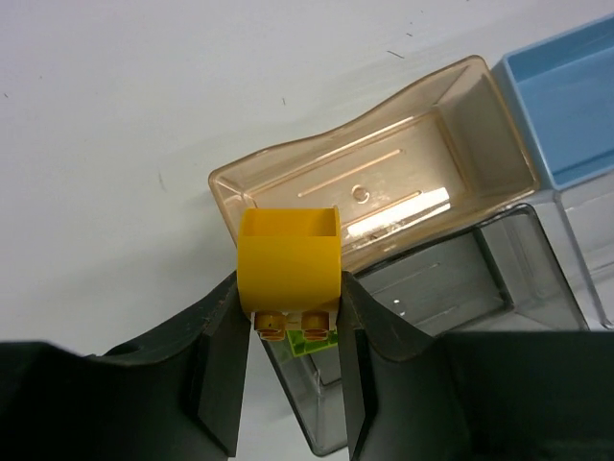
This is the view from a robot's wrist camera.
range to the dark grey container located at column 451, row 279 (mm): 258
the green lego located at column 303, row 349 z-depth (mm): 235
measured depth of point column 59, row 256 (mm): 263
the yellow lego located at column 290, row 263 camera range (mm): 117
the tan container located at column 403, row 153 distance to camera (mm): 258
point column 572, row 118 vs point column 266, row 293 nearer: point column 266, row 293
